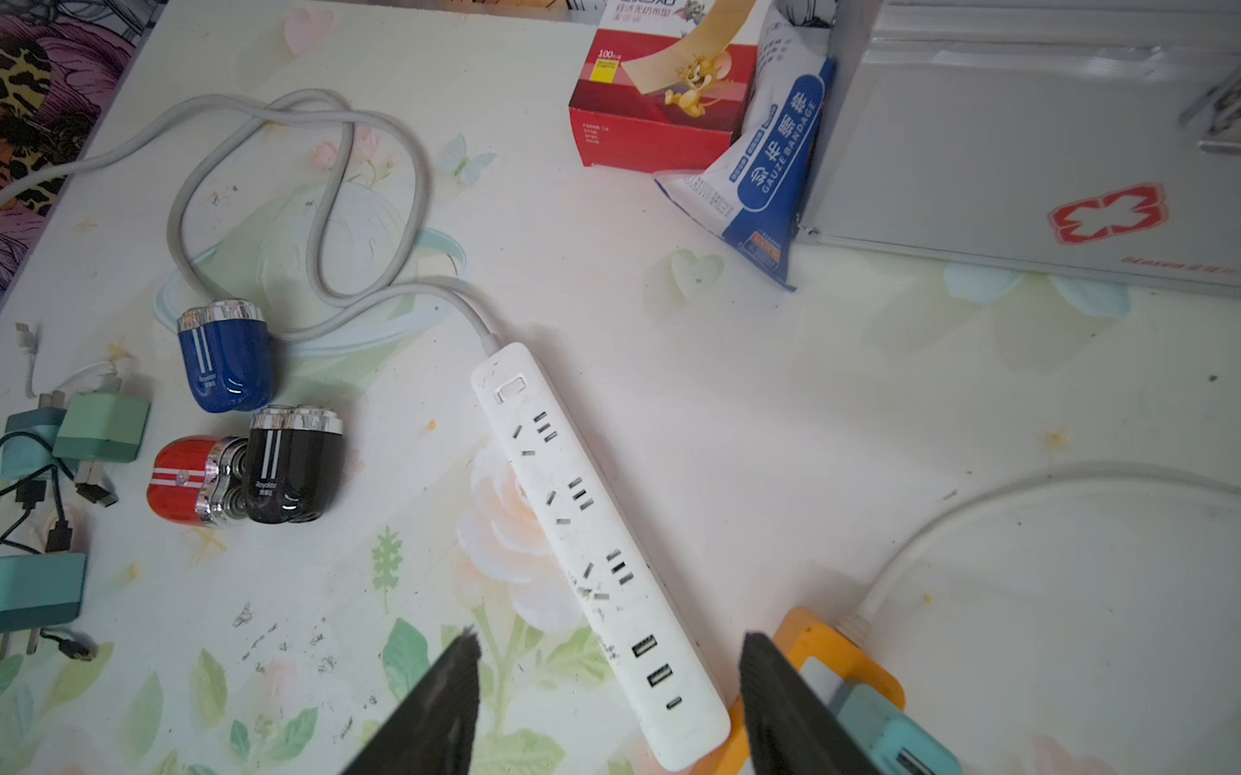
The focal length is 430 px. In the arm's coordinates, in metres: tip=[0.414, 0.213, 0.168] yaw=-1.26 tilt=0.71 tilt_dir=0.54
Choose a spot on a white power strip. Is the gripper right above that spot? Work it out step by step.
White power strip: pixel (657, 666)
Going straight down, the gripper lands at: (664, 568)
Gap right in the image ≈ -0.002 m
Gap up in the image ≈ -0.040 m
Image right, in the arm's axes = (cos(yaw), sin(yaw)) = (cos(-1.26), sin(-1.26)) = (0.306, -0.952)
Image up, in the arm's axes = (-sin(yaw), cos(yaw)) = (0.952, 0.306)
Move = gap right × image right + gap up × image up = -0.002 × (0.306, -0.952) + (-0.040) × (0.952, 0.306) = (-0.039, -0.010) m
Target = tip + move = (0.414, 0.213) + (-0.039, -0.010) = (0.375, 0.203) m
Distance to move = √((-0.039)² + (-0.010)²) = 0.040 m
Lined up (within 0.02 m)? 0.040 ≥ 0.02, so no
